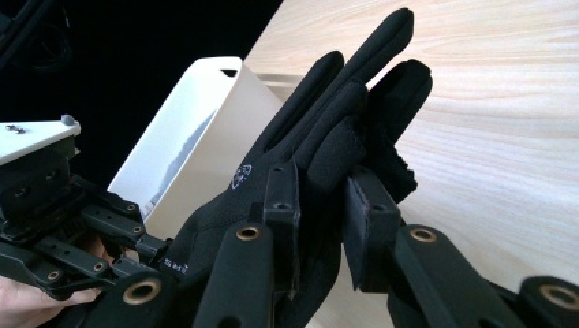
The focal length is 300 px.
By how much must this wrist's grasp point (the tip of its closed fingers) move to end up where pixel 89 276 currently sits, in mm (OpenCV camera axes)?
(-130, 62, 67)

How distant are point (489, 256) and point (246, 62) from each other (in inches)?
21.19

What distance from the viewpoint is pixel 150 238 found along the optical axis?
20.3cm

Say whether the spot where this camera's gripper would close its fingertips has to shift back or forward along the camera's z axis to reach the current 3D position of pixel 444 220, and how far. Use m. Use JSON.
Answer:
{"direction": "forward", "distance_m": 0.101}

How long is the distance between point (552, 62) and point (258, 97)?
0.890 ft

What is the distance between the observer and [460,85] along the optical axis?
0.256 metres

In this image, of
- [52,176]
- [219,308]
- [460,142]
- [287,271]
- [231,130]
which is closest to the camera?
[219,308]

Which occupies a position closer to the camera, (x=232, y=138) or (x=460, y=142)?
(x=460, y=142)

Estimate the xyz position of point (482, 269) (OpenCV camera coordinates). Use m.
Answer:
(0.121, 0.066, 0.185)

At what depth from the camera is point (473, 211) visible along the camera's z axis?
20.4cm

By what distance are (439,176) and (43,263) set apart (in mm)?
277

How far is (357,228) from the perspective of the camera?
0.077 meters

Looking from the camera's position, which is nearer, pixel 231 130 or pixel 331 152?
pixel 331 152

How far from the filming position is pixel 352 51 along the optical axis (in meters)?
0.381

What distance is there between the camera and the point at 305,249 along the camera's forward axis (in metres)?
0.091

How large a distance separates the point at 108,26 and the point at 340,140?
1.094 m

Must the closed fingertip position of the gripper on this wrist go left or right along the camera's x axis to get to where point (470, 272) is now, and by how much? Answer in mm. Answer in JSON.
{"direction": "right", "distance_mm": 25}

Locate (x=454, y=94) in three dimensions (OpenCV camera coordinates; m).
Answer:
(0.143, -0.060, 0.255)

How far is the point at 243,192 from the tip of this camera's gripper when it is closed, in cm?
2.9

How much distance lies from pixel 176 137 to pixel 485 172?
0.443 metres

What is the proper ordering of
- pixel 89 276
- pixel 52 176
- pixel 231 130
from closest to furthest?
pixel 89 276
pixel 52 176
pixel 231 130

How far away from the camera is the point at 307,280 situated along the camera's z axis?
0.092 meters

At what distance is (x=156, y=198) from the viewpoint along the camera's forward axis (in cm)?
49.8

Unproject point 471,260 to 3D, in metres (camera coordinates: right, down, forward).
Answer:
(0.118, 0.062, 0.191)

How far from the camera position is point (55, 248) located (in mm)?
188

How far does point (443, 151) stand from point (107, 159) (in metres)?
1.070

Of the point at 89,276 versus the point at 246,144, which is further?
the point at 246,144
